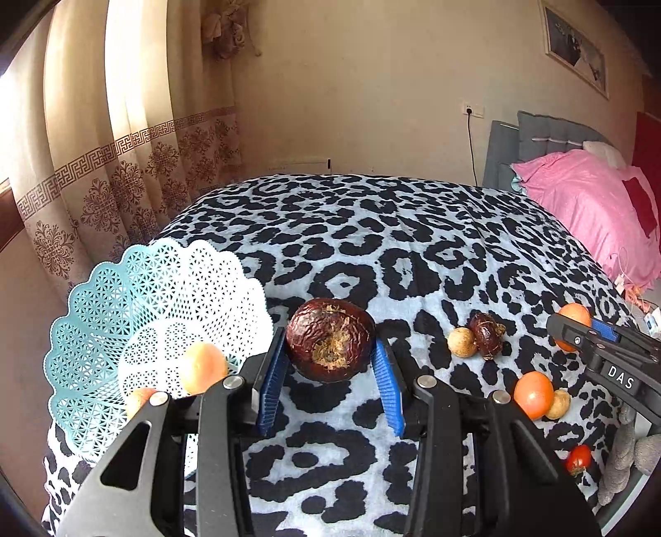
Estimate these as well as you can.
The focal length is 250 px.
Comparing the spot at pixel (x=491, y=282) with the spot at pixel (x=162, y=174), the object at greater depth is the spot at pixel (x=162, y=174).
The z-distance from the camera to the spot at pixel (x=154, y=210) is 69 centimetres.
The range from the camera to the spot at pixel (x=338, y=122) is 136 centimetres.
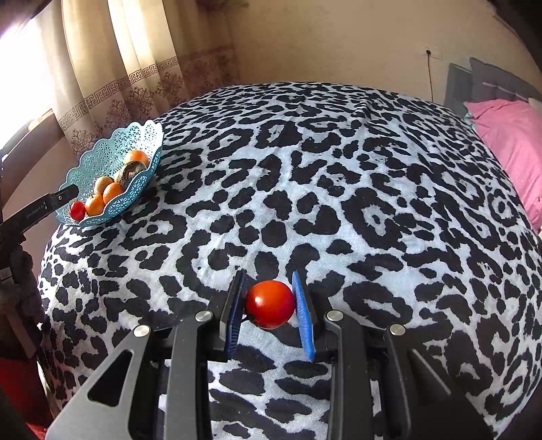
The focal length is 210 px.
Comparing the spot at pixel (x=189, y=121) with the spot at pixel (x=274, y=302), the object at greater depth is the spot at pixel (x=189, y=121).
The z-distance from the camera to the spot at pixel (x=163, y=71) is 73 centimetres.
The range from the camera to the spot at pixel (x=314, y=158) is 24 centimetres.
